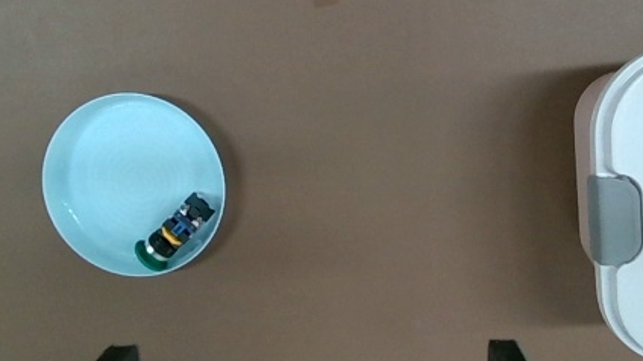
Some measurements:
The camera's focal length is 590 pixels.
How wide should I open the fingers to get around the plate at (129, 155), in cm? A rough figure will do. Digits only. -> 18
